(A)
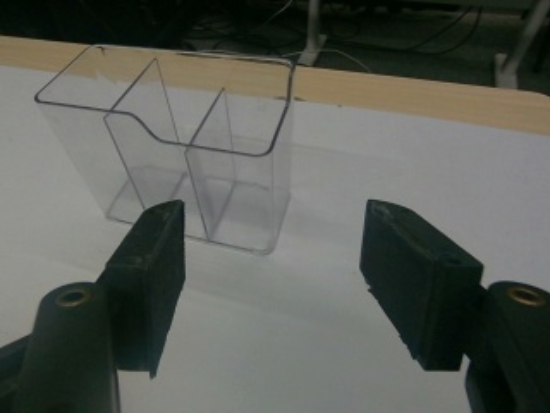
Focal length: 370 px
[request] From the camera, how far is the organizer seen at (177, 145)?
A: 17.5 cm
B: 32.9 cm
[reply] A
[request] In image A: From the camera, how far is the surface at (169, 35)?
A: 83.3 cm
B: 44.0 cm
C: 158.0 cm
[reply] C
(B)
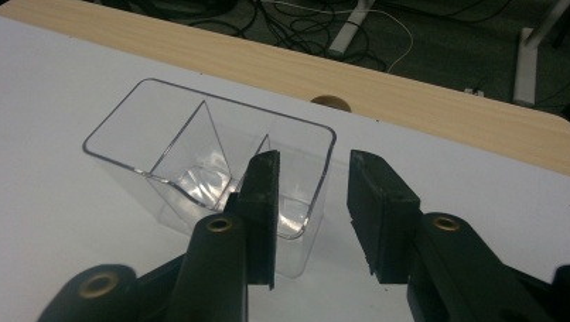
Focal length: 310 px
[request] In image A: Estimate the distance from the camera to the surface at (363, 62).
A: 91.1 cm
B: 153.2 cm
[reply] B
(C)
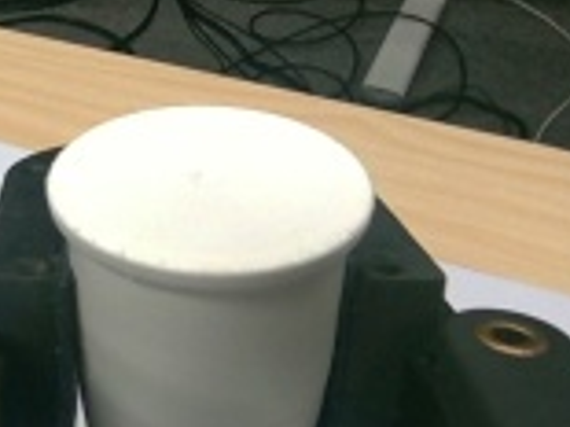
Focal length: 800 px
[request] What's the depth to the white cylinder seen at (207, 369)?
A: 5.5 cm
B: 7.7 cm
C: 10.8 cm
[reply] B
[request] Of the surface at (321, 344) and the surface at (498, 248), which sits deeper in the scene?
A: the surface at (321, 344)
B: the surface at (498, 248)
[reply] B
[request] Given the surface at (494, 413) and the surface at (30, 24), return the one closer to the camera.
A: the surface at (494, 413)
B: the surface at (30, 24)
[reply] A
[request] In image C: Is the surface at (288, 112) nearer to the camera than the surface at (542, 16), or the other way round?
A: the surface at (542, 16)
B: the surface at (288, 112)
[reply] B
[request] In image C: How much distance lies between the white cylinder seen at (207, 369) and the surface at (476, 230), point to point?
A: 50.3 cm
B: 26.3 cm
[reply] B
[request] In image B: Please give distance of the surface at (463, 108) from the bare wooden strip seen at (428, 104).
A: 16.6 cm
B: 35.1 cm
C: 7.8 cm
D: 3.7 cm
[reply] D
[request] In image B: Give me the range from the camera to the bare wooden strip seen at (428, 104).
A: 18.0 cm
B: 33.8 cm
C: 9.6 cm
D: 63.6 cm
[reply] B
